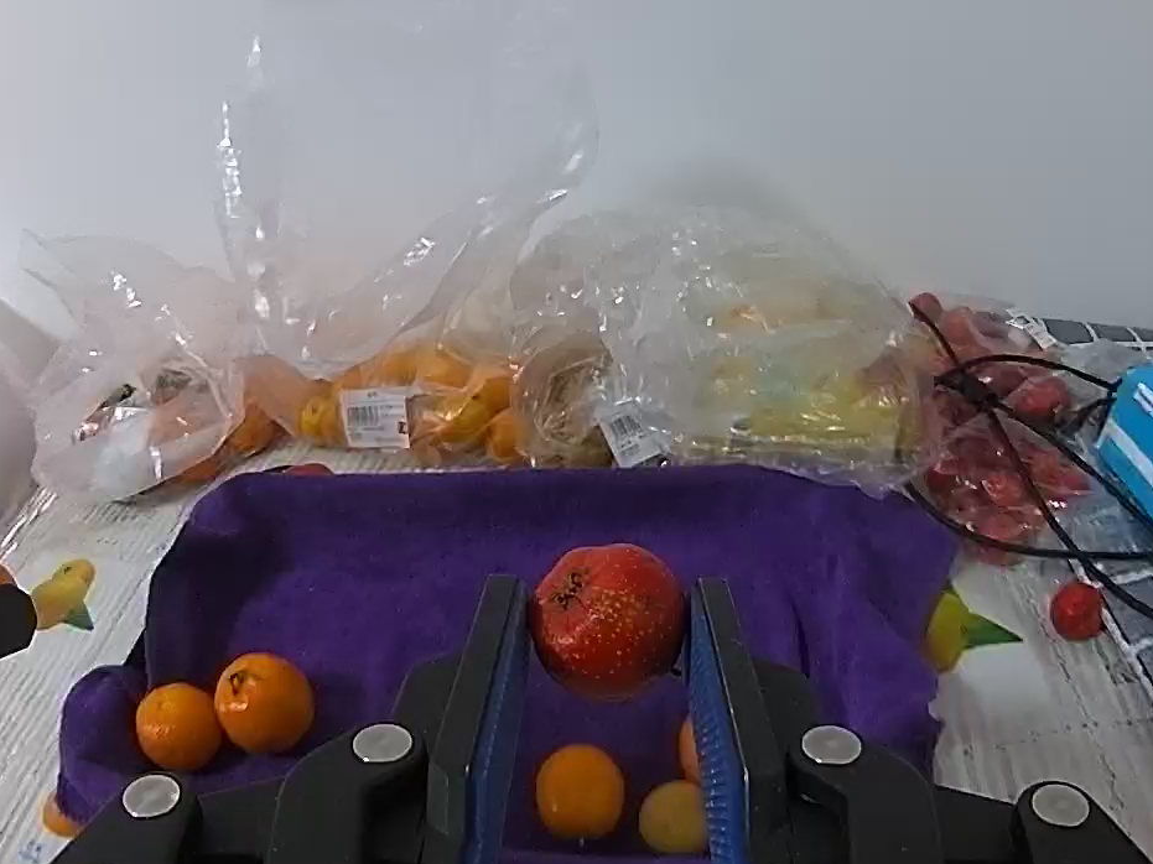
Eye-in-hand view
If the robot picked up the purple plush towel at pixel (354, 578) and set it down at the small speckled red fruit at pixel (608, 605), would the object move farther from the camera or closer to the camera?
closer
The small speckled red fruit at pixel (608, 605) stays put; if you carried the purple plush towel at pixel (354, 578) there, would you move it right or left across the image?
right
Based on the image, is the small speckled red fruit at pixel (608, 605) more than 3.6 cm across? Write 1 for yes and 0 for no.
0
